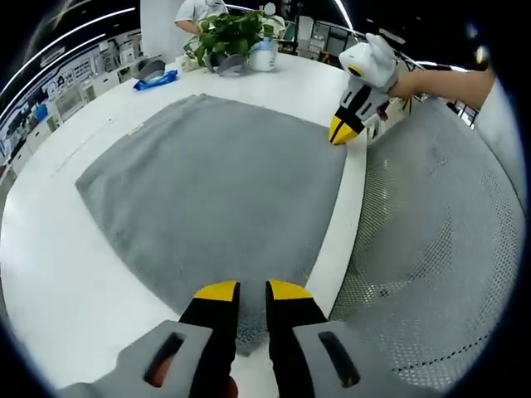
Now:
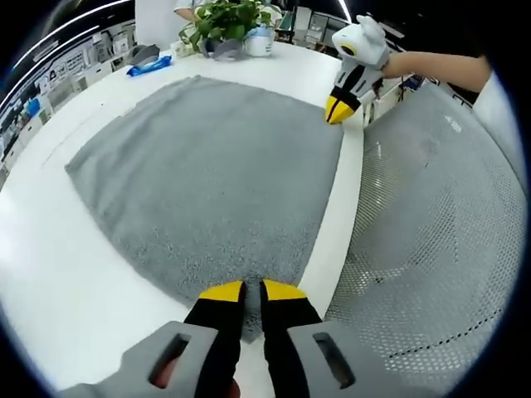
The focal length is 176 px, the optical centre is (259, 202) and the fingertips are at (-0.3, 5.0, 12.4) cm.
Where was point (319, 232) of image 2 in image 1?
[320, 249]
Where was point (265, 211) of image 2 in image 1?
[269, 231]
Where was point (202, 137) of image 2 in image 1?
[208, 158]
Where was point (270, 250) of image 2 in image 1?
[273, 267]
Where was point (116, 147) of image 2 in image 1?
[125, 167]
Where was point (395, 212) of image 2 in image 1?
[396, 227]
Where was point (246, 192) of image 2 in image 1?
[251, 215]
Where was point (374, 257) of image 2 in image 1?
[376, 270]
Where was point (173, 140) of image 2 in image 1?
[181, 163]
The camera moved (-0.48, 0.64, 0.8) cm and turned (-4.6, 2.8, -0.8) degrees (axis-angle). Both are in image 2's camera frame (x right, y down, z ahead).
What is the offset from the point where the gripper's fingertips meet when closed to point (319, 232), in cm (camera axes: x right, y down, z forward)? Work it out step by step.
Same point in image 1: (320, 249)
Lens distortion: too large to triangulate
Estimated depth ≈ 15.4 cm
Right of the camera ≈ 5.5 cm
Down from the camera ≈ 2.8 cm
Offset = (right, down, depth) − fingertips = (5.5, 2.8, 15.4) − (-0.3, 5.0, 12.4) = (5.8, -2.2, 3.0) cm
Between the fingers? no
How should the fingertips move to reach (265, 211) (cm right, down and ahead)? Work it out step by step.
Same point in image 1: (269, 231)
Lens distortion: small
Corrected for the turn = (269, 231) rotated by (4.6, -2.8, 0.8) degrees = (260, 217)
Disparity in y = 217 − 211 = 6 px, too small to triangulate
Estimated depth ≈ 15.7 cm
Right of the camera = (x − centre x) × depth / focal length = (265 − 259) × 15.7 / 176 = 0.5 cm
Down from the camera = (y − centre y) × depth / focal length = (211 − 202) × 15.7 / 176 = 0.8 cm
Offset = (right, down, depth) − fingertips = (0.5, 0.8, 15.7) − (-0.3, 5.0, 12.4) = (0.8, -4.2, 3.3) cm
Between the fingers? no
